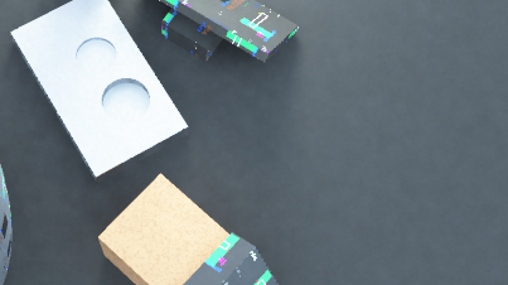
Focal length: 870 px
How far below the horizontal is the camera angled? About 69°
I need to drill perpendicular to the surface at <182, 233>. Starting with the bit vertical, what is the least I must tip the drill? About 0°
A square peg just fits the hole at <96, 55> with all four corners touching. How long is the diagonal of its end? About 3.7 cm
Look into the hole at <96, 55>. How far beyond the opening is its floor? About 0.4 cm
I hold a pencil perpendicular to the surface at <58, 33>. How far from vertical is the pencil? About 0°
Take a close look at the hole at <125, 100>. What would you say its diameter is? About 4.3 cm
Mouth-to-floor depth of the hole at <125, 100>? About 1.0 cm
